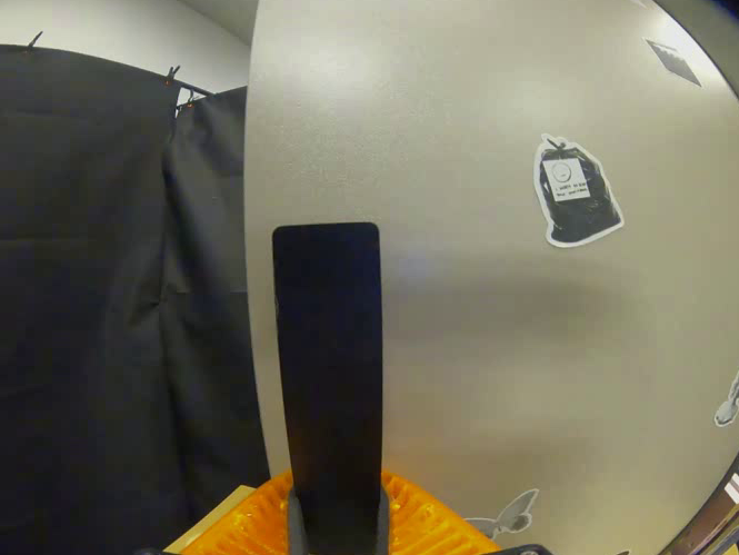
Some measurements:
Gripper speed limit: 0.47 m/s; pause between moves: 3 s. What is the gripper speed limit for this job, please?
The gripper speed limit is 0.47 m/s.
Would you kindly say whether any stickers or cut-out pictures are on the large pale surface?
Yes, there are several.
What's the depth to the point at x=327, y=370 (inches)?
4.2
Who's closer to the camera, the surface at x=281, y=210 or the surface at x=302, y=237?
surface at x=302, y=237
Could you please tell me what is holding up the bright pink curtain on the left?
The curtain is black, not pink; clips seem to hold it.
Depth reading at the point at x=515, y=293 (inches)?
5.4
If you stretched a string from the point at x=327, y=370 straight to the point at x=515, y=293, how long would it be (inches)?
3.2
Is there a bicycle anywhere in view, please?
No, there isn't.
